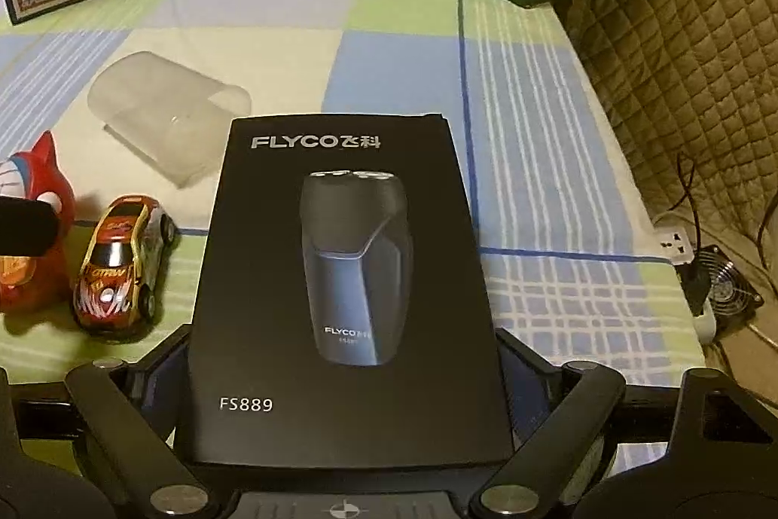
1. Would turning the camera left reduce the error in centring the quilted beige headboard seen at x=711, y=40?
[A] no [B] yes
[A] no
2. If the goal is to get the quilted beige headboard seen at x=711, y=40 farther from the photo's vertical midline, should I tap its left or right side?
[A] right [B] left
[B] left
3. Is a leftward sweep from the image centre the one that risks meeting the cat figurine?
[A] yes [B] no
[A] yes
